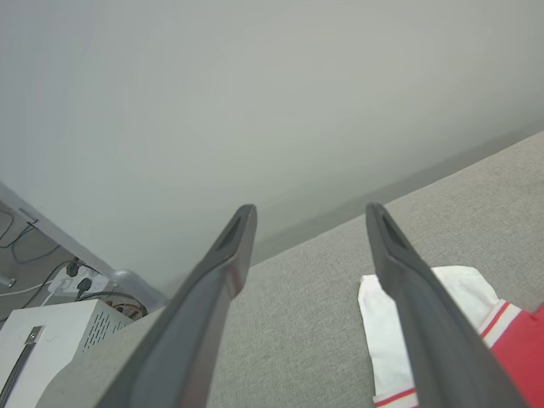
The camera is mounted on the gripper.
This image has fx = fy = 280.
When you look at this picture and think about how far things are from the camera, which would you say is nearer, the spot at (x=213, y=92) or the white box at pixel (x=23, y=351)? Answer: It looks like the spot at (x=213, y=92) is nearer.
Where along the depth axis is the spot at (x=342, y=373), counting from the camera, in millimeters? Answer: Roughly 257 mm.
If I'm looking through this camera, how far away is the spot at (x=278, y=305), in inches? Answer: About 12.9 in from the camera.
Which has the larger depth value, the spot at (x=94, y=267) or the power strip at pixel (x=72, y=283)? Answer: The power strip at pixel (x=72, y=283) sits farther back.
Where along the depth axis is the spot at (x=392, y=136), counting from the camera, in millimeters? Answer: Depth: 534 mm.
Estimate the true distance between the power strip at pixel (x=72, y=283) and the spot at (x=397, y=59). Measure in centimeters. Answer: Approximately 110.9 cm.
